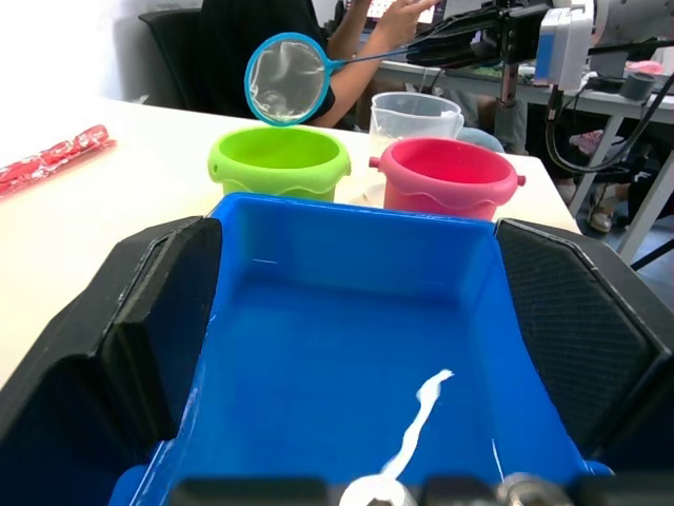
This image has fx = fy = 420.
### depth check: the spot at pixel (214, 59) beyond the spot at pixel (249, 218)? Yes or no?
Yes

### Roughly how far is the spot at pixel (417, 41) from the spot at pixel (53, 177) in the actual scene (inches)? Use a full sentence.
In the real scene, the spot at pixel (417, 41) and the spot at pixel (53, 177) are separated by 17.2 in, point to point.

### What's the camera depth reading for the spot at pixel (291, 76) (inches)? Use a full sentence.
The camera depth at the spot at pixel (291, 76) is 14.9 in.

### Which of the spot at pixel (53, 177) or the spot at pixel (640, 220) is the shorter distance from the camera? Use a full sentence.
Looking at the spot at pixel (53, 177) and the spot at pixel (640, 220), what sits nearer the lens is the spot at pixel (53, 177).

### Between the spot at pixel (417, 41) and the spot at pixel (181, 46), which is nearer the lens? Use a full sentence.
Out of the spot at pixel (181, 46) and the spot at pixel (417, 41), closest to the camera is the spot at pixel (417, 41).

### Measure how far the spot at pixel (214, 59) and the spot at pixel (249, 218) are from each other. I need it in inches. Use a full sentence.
The segment joining the spot at pixel (214, 59) and the spot at pixel (249, 218) has a length of 27.3 in.

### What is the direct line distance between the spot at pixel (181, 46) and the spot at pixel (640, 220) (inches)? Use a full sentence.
The spot at pixel (181, 46) and the spot at pixel (640, 220) are 53.0 in apart.

